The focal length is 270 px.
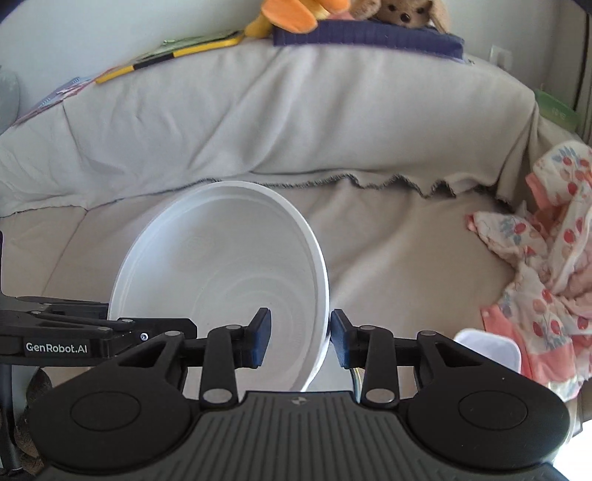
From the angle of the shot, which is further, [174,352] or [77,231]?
[77,231]

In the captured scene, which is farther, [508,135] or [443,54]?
[508,135]

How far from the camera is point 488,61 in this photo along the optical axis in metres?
0.51

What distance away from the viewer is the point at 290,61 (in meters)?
0.40

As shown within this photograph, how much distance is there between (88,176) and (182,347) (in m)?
0.74

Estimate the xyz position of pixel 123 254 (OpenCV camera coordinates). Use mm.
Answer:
(-320, 10, 431)

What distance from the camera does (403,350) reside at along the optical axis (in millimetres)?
85

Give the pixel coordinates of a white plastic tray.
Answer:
[488, 351]

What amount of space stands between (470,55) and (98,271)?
924 millimetres

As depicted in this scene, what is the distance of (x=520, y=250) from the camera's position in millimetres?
361

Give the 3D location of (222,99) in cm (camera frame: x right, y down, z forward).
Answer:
(-14.2, -27.9, 44.6)

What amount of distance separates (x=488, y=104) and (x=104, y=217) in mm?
869

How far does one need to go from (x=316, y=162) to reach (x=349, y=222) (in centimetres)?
15.5

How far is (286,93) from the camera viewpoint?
17.06 inches

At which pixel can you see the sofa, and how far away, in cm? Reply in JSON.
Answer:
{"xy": [389, 236], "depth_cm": 41.2}

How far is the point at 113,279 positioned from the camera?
1.309 ft

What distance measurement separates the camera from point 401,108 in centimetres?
44.5

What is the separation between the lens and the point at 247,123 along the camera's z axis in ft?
1.57

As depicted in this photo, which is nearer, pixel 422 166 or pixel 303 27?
pixel 303 27
